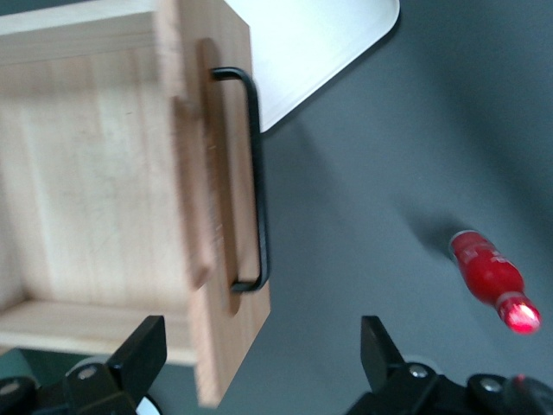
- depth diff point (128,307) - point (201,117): 13.8cm
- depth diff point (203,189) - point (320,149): -25.3cm
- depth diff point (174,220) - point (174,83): 12.9cm
